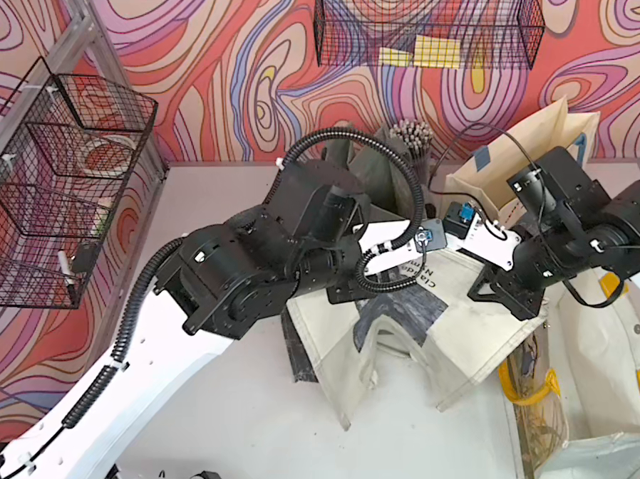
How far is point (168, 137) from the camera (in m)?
1.205
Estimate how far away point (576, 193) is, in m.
0.509
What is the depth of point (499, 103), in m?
1.158
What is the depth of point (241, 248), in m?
0.429
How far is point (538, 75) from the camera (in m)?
1.104
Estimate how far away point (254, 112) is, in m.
1.163
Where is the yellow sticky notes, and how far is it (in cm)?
(432, 51), 93.7 cm
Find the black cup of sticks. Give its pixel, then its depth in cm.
(413, 137), 101.9 cm
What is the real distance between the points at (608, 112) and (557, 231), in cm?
73.3
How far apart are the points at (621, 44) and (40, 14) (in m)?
1.051
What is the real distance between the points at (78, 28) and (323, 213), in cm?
77.8
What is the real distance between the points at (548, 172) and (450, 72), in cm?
64.4
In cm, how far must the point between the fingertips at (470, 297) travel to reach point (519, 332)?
7.4
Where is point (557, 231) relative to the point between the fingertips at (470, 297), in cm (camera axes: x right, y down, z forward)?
6.9, -9.0, -13.3
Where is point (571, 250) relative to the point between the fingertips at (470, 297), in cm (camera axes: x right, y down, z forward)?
6.4, -7.4, -18.7
